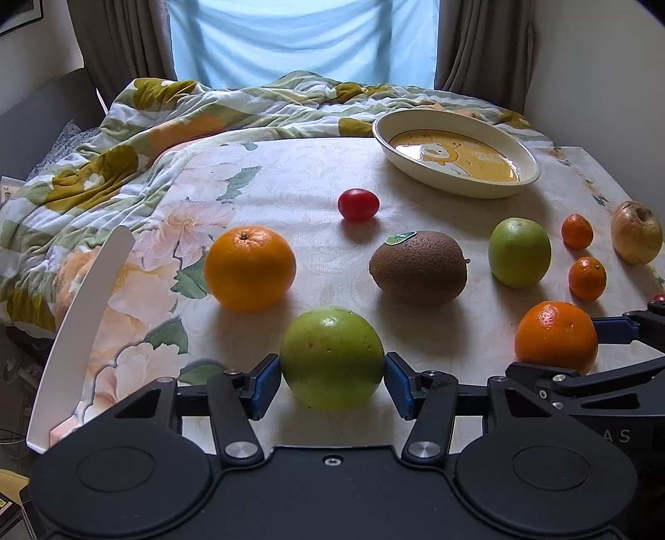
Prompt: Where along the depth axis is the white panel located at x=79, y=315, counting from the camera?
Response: 6.3 in

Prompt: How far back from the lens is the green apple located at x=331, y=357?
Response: 4.9 in

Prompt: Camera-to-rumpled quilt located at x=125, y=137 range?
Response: 29.4 in

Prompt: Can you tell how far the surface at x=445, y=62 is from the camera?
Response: 42.0 in

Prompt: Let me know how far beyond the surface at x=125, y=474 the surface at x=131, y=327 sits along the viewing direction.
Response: 5.7 in

